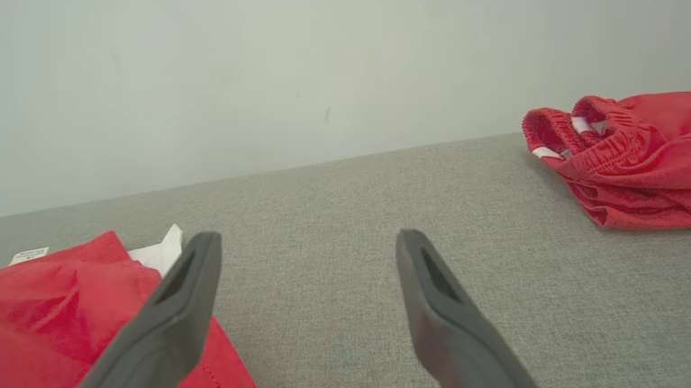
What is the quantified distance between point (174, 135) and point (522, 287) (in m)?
0.51

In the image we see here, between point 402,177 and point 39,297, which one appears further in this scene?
point 402,177

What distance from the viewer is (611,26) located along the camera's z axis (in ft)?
1.66

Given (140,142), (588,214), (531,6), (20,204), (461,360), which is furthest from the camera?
(20,204)

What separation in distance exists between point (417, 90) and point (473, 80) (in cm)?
6.7

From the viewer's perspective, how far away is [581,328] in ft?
0.70

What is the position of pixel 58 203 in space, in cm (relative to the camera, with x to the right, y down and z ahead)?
(-45.6, 1.6, 67.5)

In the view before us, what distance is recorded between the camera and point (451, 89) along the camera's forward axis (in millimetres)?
553

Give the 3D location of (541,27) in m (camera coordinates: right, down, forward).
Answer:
(0.223, -0.189, 0.511)

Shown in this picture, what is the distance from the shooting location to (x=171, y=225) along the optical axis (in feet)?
1.23

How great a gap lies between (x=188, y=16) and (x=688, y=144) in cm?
50.9

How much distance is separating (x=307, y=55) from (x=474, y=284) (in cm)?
38.8

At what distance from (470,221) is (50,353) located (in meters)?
0.25

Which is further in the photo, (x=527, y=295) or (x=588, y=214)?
(x=588, y=214)

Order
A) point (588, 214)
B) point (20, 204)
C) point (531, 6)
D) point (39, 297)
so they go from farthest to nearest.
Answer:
point (20, 204) > point (531, 6) > point (588, 214) > point (39, 297)

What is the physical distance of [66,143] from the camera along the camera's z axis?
0.62 metres

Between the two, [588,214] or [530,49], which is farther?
[530,49]

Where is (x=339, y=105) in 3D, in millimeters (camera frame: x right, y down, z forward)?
(-8, -114, 572)

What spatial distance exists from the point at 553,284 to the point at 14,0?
675 mm

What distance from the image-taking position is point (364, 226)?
0.32m

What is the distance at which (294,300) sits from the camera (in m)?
0.26

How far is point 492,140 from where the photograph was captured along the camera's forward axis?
0.42 meters

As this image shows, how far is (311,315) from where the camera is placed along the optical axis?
0.25m
